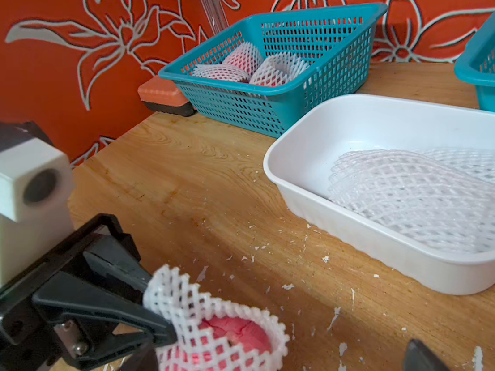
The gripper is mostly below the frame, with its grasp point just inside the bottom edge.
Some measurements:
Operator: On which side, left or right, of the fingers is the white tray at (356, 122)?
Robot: right
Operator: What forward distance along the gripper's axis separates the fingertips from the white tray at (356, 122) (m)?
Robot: 0.329
